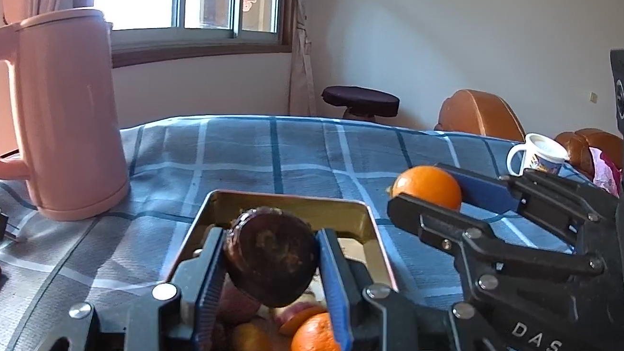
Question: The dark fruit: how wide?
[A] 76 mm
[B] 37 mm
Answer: [B] 37 mm

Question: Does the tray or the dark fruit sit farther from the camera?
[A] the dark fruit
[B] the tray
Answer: [B] the tray

